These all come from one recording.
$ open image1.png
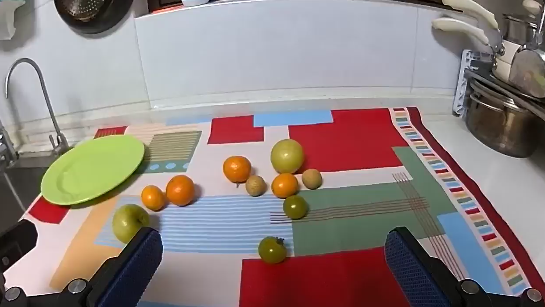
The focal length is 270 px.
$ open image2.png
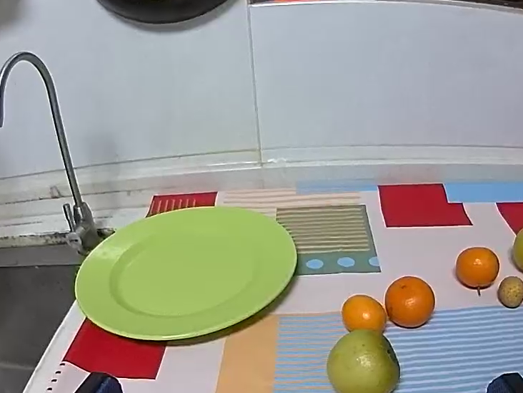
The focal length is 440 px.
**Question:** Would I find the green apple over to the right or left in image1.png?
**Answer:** left

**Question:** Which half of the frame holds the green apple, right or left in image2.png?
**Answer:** right

